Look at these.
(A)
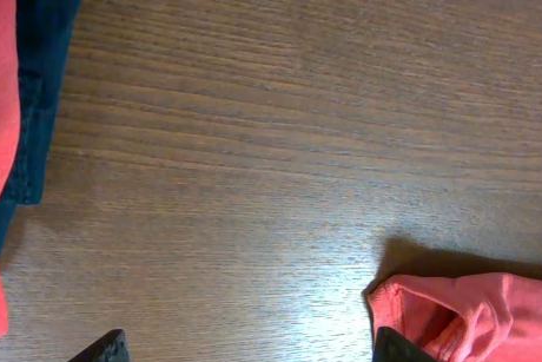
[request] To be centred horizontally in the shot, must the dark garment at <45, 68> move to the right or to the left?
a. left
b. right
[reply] b. right
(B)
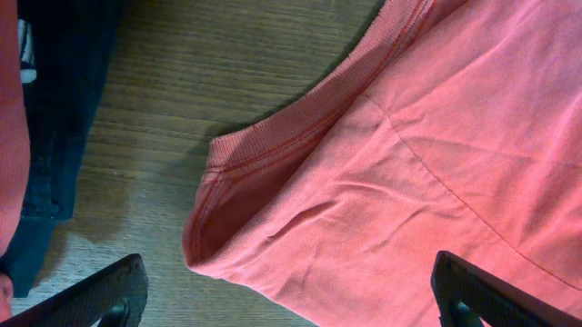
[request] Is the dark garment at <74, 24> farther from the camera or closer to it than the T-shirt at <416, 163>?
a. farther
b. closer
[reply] b. closer
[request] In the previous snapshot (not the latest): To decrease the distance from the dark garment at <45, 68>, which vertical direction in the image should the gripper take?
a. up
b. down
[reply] a. up
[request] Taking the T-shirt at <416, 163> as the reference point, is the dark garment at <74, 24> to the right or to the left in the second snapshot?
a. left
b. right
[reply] a. left
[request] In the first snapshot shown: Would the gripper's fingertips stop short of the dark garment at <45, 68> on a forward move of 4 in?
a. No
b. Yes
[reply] a. No
